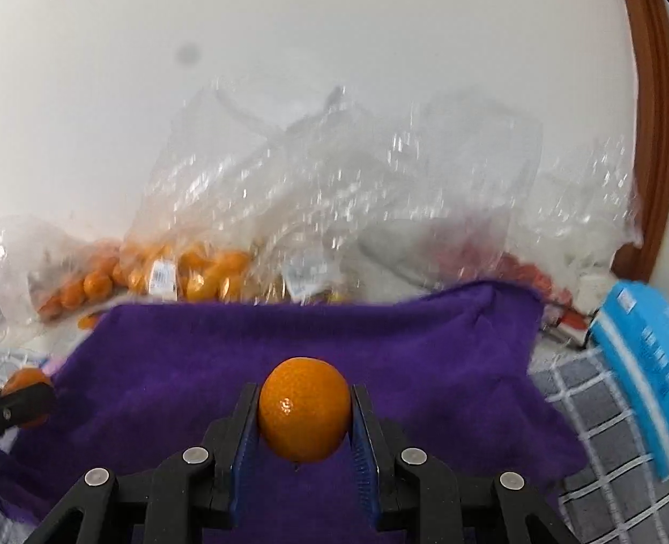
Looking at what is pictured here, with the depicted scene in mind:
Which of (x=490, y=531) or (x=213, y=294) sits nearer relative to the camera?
(x=490, y=531)

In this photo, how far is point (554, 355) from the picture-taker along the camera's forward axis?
0.224 meters

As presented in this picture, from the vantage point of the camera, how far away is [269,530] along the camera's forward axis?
13.3 cm

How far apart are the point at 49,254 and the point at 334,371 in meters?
0.368

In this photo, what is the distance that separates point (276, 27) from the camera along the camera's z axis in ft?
0.932

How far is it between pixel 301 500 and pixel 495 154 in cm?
22.9

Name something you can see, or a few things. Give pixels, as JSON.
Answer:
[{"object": "blue tissue pack", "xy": [658, 368]}]

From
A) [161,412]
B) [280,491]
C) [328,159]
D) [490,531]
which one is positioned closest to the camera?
[490,531]

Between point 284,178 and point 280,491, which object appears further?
point 284,178

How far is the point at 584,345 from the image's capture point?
226 mm

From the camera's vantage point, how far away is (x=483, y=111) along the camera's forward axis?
0.495ft

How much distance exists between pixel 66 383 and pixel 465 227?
338 millimetres

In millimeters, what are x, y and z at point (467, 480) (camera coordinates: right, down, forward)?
(35, 51, 67)

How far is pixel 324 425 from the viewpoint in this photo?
0.094 metres

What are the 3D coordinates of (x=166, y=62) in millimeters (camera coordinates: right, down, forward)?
(-186, -255, 296)

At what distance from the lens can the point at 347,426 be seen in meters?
0.101

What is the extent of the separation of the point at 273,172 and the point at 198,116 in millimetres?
94

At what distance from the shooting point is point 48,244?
10.73 inches
